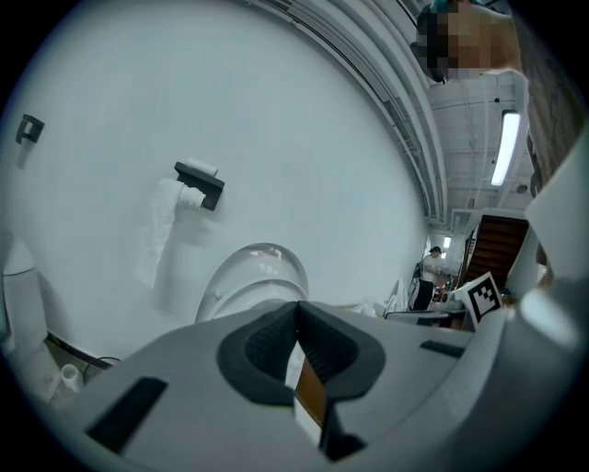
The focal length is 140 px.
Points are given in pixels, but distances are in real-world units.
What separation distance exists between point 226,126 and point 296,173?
1.229 ft

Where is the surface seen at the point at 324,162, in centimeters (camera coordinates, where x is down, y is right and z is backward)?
(-41.4, 16.9, -72.8)

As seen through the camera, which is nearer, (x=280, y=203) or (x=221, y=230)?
(x=221, y=230)

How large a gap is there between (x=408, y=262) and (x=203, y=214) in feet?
8.79

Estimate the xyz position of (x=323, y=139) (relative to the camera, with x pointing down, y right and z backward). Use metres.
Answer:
(-0.558, 0.168, -0.707)

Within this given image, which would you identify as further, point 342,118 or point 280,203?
point 342,118

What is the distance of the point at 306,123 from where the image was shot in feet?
2.09

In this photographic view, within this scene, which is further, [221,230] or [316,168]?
[316,168]

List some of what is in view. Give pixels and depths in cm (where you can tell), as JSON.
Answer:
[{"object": "toilet paper holder", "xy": [199, 182], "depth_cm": 37.6}, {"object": "raised seat", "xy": [259, 275]}]

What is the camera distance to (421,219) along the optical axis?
219.1 cm

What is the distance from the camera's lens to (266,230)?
23.48 inches

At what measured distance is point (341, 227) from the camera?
2.811ft

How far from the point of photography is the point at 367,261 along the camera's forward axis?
108.9 centimetres

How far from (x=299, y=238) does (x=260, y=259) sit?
0.33 m

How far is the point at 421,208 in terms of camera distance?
2208mm

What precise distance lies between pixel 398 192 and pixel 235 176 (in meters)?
1.72

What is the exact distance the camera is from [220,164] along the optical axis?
462mm

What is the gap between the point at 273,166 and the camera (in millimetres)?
579
